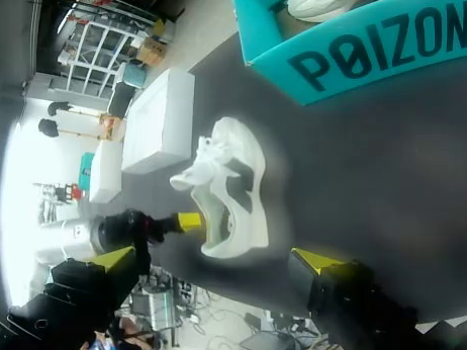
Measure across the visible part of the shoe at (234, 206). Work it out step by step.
Real size ≈ 23.9 cm
Edges: (202, 137), (253, 247)
Size in pixels = √((253 − 202)² + (247 − 137)²) = 121 px
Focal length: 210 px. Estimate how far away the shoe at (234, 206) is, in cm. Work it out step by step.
Distance = focal length × real size ÷ size in pixels = 210 × 23.9 ÷ 121 = 41.5 cm
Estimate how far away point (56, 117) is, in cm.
361.3
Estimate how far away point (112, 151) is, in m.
1.165
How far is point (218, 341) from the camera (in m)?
1.409
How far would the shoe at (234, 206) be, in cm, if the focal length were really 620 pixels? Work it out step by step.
Distance = focal length × real size ÷ size in pixels = 620 × 23.9 ÷ 121 = 122.5 cm
